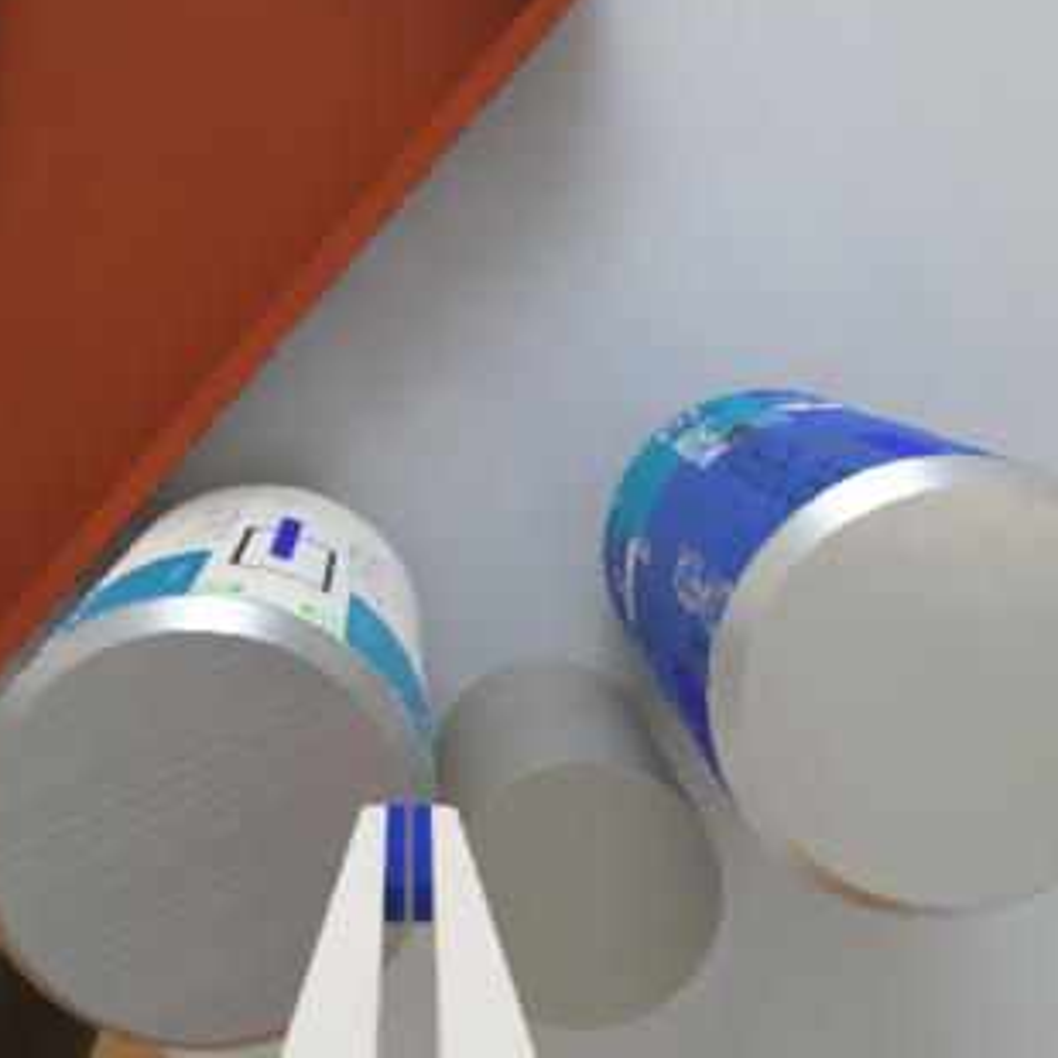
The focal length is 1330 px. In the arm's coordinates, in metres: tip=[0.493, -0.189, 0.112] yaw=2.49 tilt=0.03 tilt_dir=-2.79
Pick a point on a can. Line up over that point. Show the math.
Can: at (203, 768)
Spot straight below the gripper: (398, 508)
Offset right in the image ≈ -0.030 m
Offset up in the image ≈ -0.019 m
Image right, in the arm's axes = (cos(yaw), sin(yaw)) = (cos(2.49), sin(2.49)) = (-0.795, 0.606)
Image up, in the arm's axes = (-sin(yaw), cos(yaw)) = (-0.606, -0.795)
Move = offset right × image right + offset up × image up = -0.030 × (-0.795, 0.606) + (-0.019) × (-0.606, -0.795) = (0.035, -0.003) m
Target = tip + move = (0.493, -0.189) + (0.035, -0.003) = (0.528, -0.192) m
Length of the move = √(0.035² + (-0.003)²) = 0.035 m
Lined up before moving (within 0.02 m)? 0.035 ≥ 0.02, so no
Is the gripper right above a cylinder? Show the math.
Cylinder: at (580, 844)
Spot straight below the gripper: (398, 508)
Offset right in the image ≈ 0.034 m
Offset up in the image ≈ -0.052 m
Image right, in the arm's axes = (cos(yaw), sin(yaw)) = (cos(2.49), sin(2.49)) = (-0.795, 0.606)
Image up, in the arm's axes = (-sin(yaw), cos(yaw)) = (-0.606, -0.795)
Move = offset right × image right + offset up × image up = 0.034 × (-0.795, 0.606) + (-0.052) × (-0.606, -0.795) = (0.004, 0.062) m
Target = tip + move = (0.493, -0.189) + (0.004, 0.062) = (0.497, -0.127) m
Length of the move = √(0.004² + 0.062²) = 0.062 m
Lined up (within 0.02 m)? 0.062 ≥ 0.02, so no
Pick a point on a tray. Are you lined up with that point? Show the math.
Tray: at (8, 220)
Spot straight below the gripper: (398, 508)
Offset right in the image ≈ -0.087 m
Offset up in the image ≈ 0.067 m
Image right, in the arm's axes = (cos(yaw), sin(yaw)) = (cos(2.49), sin(2.49)) = (-0.795, 0.606)
Image up, in the arm's axes = (-sin(yaw), cos(yaw)) = (-0.606, -0.795)
Move = offset right × image right + offset up × image up = -0.087 × (-0.795, 0.606) + 0.067 × (-0.606, -0.795) = (0.029, -0.106) m
Target = tip + move = (0.493, -0.189) + (0.029, -0.106) = (0.522, -0.295) m
Length of the move = √(0.029² + (-0.106)²) = 0.110 m
Lined up (within 0.02 m)? 0.110 ≥ 0.02, so no
